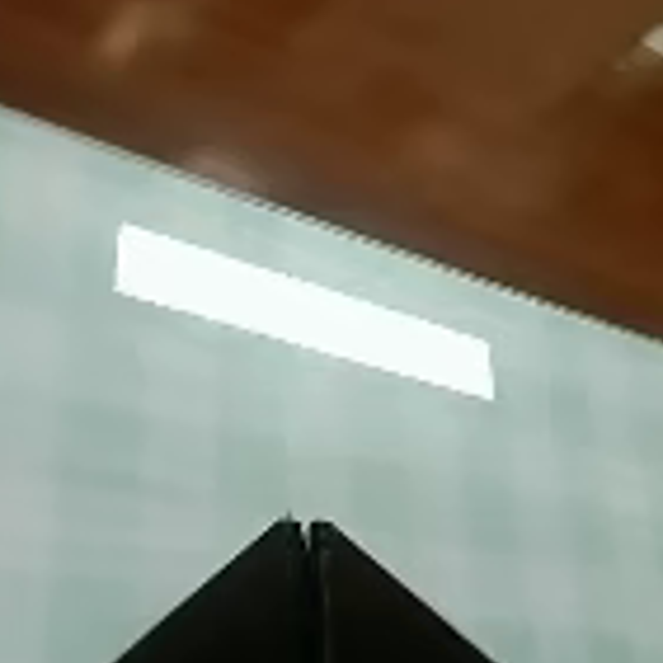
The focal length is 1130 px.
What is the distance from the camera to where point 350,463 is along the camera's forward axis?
1.843ft

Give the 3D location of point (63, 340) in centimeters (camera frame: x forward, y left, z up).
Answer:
(49.5, 11.7, -0.4)

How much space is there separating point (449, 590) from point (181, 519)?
15.4 cm

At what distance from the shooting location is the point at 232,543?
502 millimetres

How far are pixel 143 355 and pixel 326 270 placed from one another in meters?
0.134

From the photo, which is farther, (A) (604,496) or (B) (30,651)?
(A) (604,496)

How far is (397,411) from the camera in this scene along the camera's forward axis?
59.7 cm

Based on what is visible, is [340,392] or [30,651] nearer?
[30,651]

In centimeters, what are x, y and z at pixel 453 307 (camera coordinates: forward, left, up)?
(66.0, -7.1, 1.4)

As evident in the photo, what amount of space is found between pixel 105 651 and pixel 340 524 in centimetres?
14.0

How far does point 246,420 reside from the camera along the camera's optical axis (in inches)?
21.07

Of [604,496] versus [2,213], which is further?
[604,496]

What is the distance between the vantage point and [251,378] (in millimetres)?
548

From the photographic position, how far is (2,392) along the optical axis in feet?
1.531

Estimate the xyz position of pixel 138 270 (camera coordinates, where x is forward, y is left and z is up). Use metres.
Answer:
(0.536, 0.091, 0.029)

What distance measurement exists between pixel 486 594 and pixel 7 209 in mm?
305

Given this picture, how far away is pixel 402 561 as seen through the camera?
0.554 m

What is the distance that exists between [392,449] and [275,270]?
0.364 ft

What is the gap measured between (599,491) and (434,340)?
0.138 meters

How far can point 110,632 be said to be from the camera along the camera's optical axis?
449 mm

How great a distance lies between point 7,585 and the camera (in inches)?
17.04
